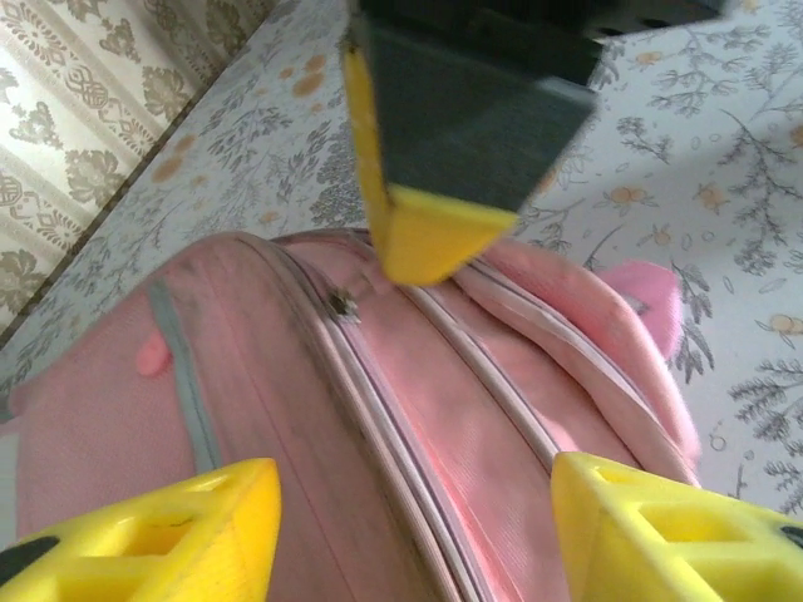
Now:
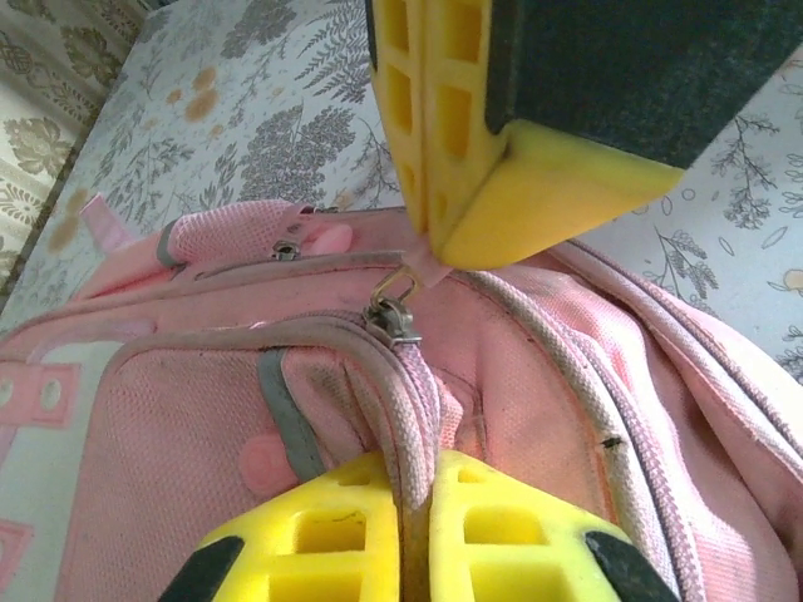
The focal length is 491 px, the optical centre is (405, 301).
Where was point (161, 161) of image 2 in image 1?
[262, 124]
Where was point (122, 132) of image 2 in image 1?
[235, 94]
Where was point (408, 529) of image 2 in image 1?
moved
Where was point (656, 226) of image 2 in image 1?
[673, 257]
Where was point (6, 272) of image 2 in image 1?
[113, 191]
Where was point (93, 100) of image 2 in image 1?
[216, 64]
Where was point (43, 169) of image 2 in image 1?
[162, 113]
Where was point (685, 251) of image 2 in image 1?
[692, 282]
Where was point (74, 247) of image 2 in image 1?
[173, 181]
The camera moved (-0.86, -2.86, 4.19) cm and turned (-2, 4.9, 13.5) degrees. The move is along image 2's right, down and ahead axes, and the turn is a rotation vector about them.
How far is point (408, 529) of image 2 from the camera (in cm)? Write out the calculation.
Match in image 1: it moved, so can't triangulate
Depth by eye ≈ 7.3 cm
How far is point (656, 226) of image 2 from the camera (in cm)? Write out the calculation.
Match in image 1: (673, 257)
Lens distortion: small
Without the rotation = (673, 257) rotated by (2, -4.9, -13.5) degrees = (604, 187)
Parallax in x = 604 − 656 = -52 px
Pixels from centre = 604 − 405 = 199 px
Depth = (focal length × move right − pixels from centre × move ahead) ÷ parallax = (491 × (-0.86) − 199 × 4.19) ÷ (-52) = (-422.26 − 833.81) ÷ (-52) = -1256.07 ÷ (-52) = 24.2 cm
